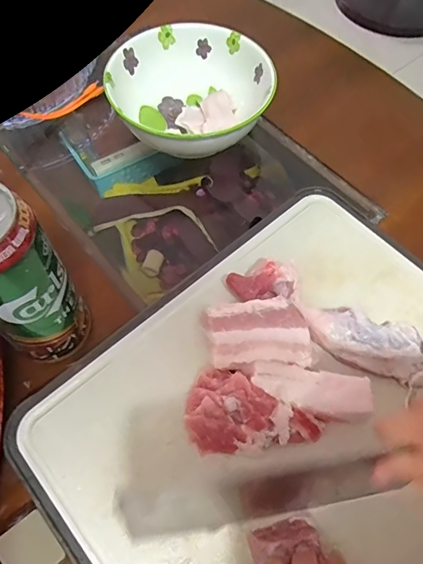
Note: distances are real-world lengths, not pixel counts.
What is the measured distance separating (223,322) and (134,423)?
0.104 m

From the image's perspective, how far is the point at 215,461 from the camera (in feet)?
1.022

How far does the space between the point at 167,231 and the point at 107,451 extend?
31.3 centimetres

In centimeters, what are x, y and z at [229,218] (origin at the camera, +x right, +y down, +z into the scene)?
(2.3, -8.3, 55.0)

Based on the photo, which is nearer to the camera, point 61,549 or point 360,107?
point 61,549

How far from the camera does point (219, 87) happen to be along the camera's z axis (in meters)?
0.510

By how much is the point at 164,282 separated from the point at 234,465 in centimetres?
27.2

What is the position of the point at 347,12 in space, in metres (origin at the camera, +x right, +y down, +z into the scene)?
(0.494, -0.980, 1.539)

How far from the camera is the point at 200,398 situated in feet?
1.041

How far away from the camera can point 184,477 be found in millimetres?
308

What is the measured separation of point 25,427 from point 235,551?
177 millimetres

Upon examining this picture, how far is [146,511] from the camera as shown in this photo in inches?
11.75

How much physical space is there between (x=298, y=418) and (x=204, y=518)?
95 mm

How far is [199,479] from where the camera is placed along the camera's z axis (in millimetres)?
307

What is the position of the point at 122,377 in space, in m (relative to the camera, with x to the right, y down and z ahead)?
(-0.072, 0.078, 0.344)

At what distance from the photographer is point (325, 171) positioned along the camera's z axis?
1.551ft

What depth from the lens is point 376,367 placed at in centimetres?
33.7

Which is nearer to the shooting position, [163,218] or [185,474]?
[185,474]

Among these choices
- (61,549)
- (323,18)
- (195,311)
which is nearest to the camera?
(61,549)

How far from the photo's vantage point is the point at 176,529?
0.293 meters

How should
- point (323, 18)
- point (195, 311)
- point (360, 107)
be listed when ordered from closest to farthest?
point (195, 311), point (360, 107), point (323, 18)

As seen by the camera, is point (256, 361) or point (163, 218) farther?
point (163, 218)

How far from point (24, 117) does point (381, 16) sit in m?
1.515
